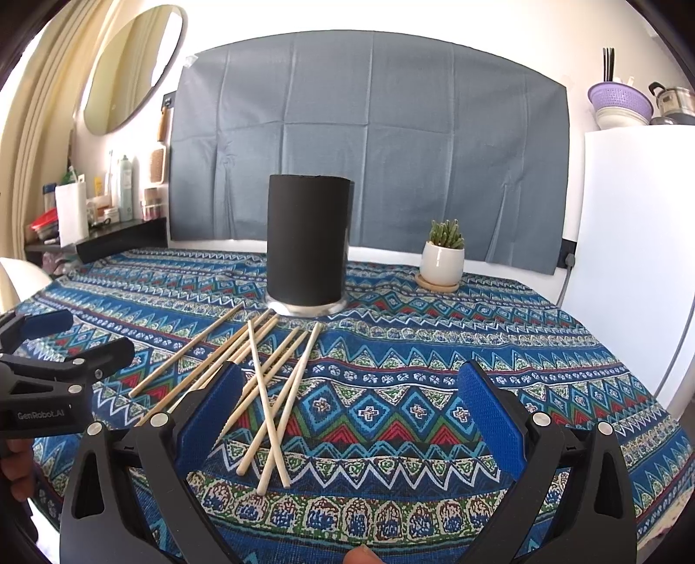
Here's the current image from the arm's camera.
[request] Work out how far the point at x=325, y=364 is from the camera's viewpoint. [mm]
[reply] 224
[request] Estimate the depth separation of the point at x=380, y=252 relative to the point at x=301, y=361. [mm]
[reply] 432
[request] Depth to the point at x=388, y=139, please. [mm]
[reply] 555
